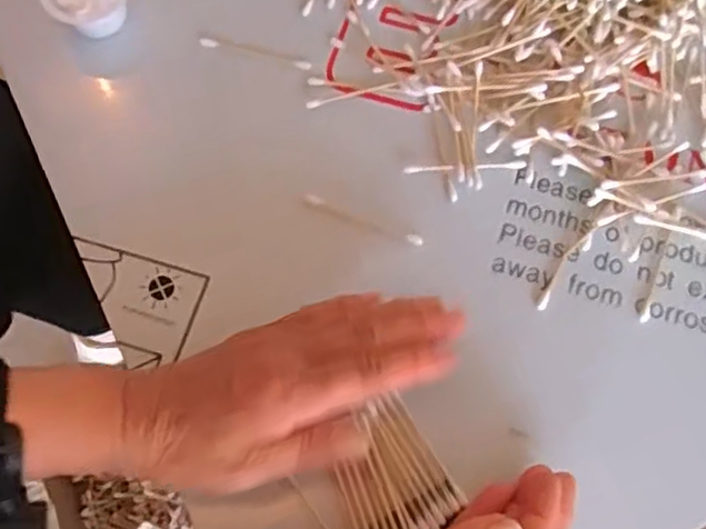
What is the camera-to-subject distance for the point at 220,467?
302mm

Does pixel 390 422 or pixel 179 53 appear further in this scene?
pixel 179 53

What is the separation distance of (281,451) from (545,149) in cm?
23.1

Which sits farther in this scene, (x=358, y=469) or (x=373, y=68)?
(x=373, y=68)

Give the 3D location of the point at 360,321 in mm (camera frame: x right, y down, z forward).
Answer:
(4, 27, 343)

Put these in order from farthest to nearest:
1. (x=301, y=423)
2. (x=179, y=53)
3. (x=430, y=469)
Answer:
(x=179, y=53)
(x=430, y=469)
(x=301, y=423)

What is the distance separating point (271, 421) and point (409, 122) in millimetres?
206

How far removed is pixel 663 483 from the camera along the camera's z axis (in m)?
0.372

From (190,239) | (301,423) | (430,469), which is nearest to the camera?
(301,423)

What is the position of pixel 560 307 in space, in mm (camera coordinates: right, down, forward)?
(113, 23, 398)

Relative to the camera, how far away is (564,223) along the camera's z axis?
0.416m

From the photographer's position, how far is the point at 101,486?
77.4 centimetres

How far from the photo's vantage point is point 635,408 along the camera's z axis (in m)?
0.385

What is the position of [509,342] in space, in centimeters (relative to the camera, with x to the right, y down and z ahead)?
(8.3, 4.2, 39.0)

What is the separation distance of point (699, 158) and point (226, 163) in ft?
0.901

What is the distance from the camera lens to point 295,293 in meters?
0.401

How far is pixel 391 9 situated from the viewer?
1.519 ft

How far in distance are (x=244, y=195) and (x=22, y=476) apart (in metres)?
0.189

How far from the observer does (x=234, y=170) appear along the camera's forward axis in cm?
42.5

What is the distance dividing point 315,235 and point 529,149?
5.24 inches

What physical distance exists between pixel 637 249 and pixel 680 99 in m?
0.100

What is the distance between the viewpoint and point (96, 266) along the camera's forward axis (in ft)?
1.323

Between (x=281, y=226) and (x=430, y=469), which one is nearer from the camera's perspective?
(x=430, y=469)
